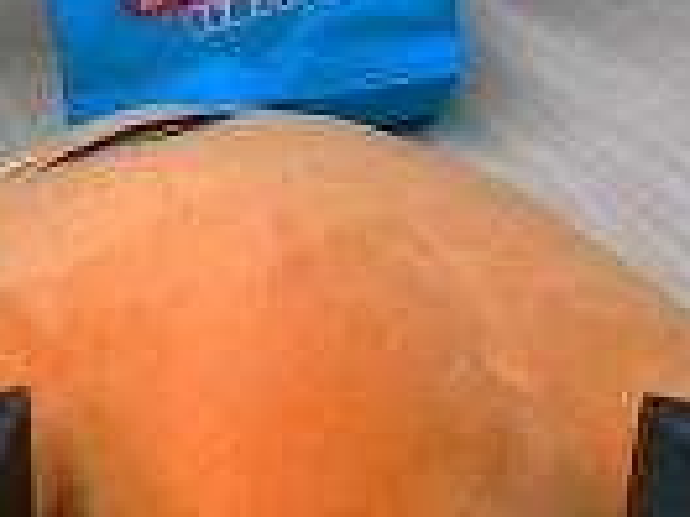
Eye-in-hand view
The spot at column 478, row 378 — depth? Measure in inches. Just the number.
4.0
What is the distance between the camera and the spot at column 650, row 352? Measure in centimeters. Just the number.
11.8
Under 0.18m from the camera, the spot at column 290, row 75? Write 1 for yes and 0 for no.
0
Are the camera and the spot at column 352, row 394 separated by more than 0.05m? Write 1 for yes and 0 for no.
1
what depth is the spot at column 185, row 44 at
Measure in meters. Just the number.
0.304
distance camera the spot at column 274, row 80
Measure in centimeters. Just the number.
31.0
